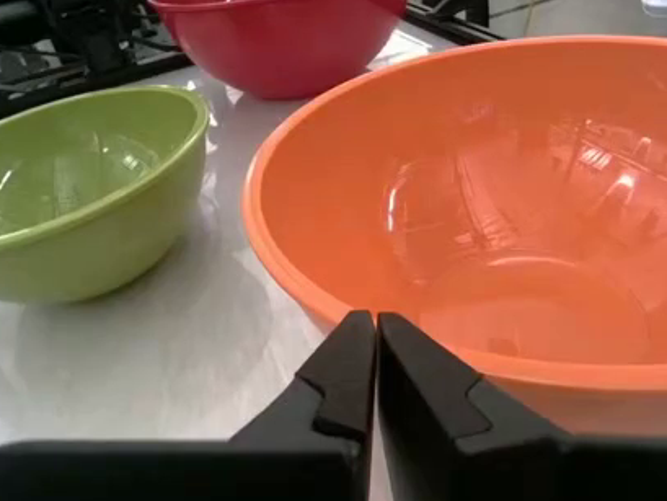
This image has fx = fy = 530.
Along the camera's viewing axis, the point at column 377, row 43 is 426 mm out.
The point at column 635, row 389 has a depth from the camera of 101 mm.
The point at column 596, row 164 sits 244 mm from the camera.
